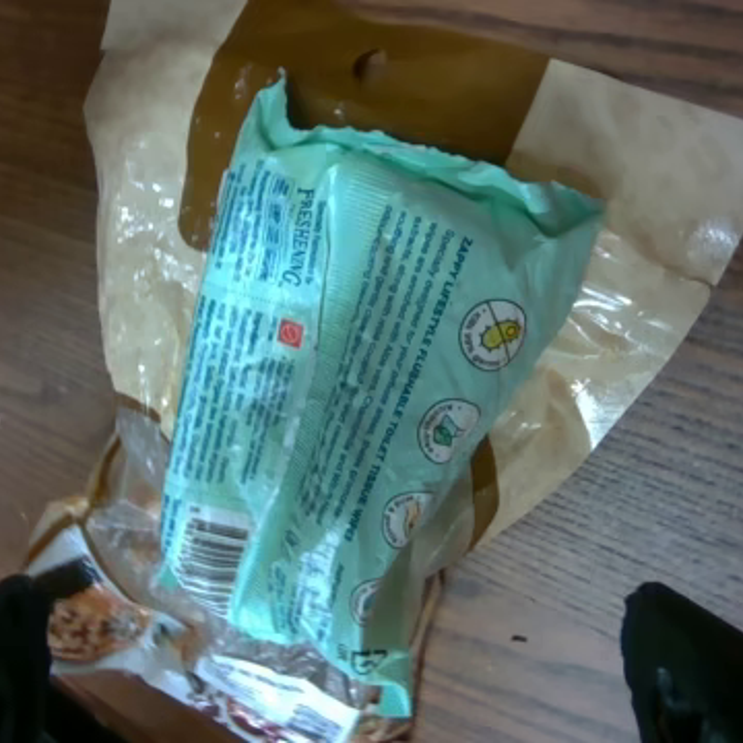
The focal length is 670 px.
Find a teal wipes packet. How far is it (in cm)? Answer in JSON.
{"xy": [397, 261], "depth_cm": 12.0}
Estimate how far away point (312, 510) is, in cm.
13.2
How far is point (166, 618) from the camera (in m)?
0.220
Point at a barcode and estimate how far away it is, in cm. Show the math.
Pixel: (215, 539)
Edge pixels: (180, 553), (235, 569)
Apparent span = √((235 − 180)² + (569 − 553)²) = 57 px
Actual span ≈ 1.3 cm
Distance = focal length × actual span ÷ apparent span = 670 × 1.3 ÷ 57 = 15.3 cm
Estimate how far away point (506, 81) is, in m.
0.129
